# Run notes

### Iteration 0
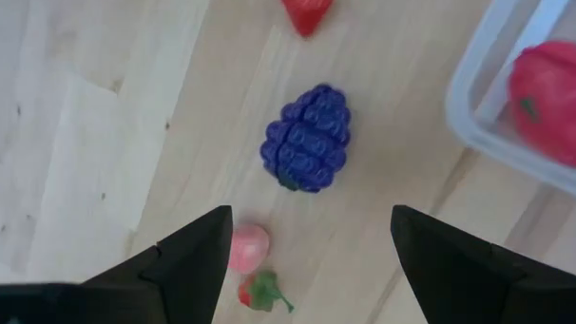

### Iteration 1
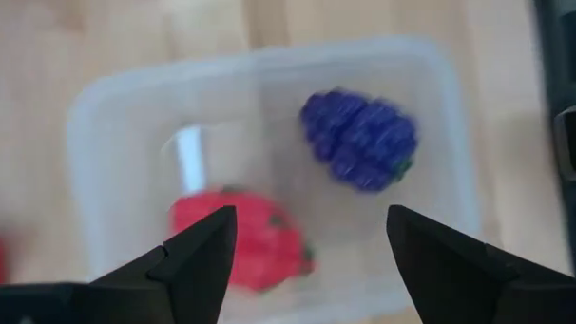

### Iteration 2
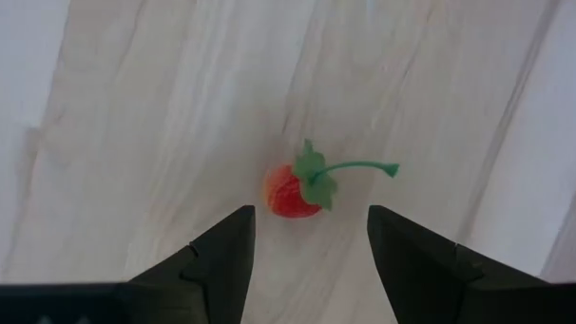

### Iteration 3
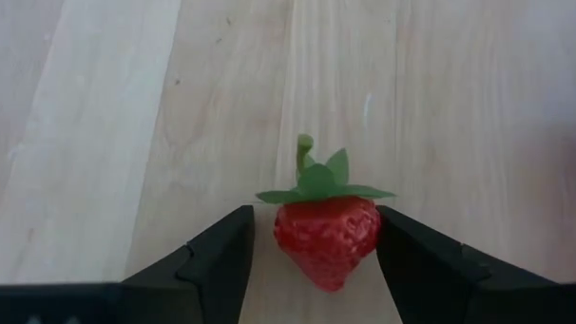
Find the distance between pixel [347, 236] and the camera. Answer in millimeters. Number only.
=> 83
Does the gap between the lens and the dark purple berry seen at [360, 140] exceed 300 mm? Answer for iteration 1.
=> no
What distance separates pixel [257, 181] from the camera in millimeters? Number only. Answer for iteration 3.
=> 113
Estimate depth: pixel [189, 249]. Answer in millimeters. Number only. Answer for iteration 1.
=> 72
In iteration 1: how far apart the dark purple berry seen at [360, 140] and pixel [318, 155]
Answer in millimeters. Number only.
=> 26
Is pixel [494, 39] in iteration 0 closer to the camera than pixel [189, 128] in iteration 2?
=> no
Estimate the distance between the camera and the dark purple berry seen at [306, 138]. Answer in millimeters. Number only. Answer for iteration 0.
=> 162
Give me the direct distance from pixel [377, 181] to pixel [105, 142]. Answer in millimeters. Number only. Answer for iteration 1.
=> 154
